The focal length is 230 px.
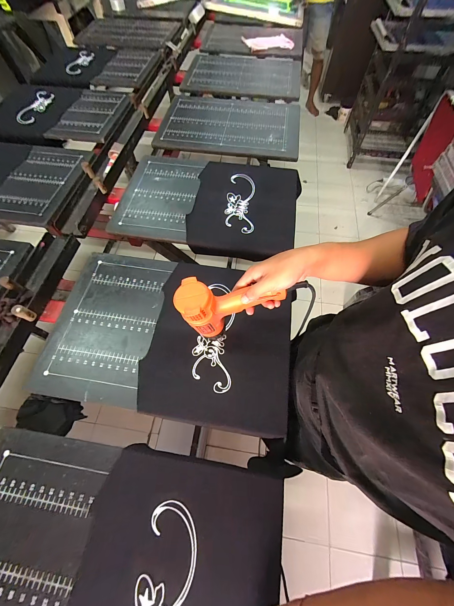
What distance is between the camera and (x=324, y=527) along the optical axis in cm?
115.6

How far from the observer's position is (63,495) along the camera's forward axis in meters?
0.451

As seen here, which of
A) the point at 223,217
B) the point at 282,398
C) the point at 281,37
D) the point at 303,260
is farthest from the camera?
the point at 281,37

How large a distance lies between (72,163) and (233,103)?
0.793 metres

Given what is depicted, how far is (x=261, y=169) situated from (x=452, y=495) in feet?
3.206

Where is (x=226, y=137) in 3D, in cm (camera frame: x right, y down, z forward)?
(-0.1, -71.6, 101.6)

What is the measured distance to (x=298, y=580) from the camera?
0.978 m

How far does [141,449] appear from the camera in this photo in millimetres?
497

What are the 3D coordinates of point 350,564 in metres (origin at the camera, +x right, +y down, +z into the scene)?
(0.548, 1.164, 1.046)

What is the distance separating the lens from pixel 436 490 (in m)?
0.209

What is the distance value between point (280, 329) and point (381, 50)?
2498 millimetres

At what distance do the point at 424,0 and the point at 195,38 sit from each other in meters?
1.459

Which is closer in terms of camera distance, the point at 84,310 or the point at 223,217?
the point at 84,310

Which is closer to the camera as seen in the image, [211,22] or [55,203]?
[55,203]

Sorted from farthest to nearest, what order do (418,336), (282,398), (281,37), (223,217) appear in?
(281,37) → (223,217) → (282,398) → (418,336)

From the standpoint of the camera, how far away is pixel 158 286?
25.97 inches

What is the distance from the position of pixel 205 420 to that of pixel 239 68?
1.747 meters

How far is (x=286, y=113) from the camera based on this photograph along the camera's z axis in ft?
3.515

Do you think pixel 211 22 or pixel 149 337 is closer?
pixel 149 337

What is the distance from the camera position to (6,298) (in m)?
0.601

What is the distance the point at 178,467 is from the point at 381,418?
385 millimetres

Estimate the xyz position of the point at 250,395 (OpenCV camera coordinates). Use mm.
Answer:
(52, 208, 528)

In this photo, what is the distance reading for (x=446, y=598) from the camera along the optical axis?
250mm
